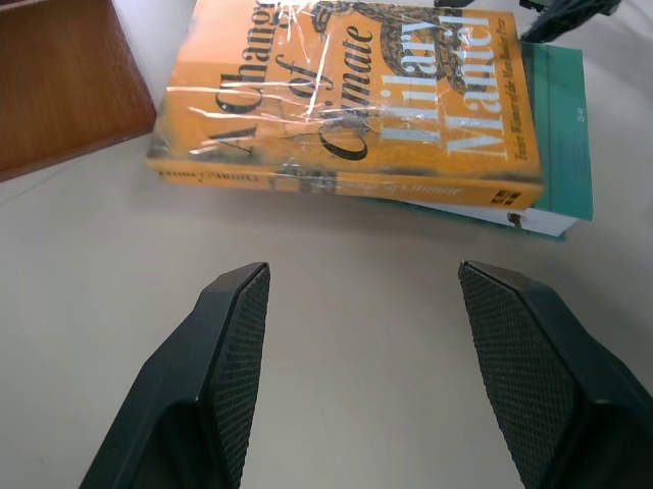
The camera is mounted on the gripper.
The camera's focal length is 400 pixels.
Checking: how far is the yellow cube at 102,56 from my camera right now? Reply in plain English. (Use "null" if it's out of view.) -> null
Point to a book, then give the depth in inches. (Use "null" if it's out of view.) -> 347,102, 10.3 inches
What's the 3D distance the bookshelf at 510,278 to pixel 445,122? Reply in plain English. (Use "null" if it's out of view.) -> null
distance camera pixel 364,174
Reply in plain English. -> The camera is 9.4 inches from pixel 364,174.
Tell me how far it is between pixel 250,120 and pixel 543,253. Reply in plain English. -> 9.3 inches or so.
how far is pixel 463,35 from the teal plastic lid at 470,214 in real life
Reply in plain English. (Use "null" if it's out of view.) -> null
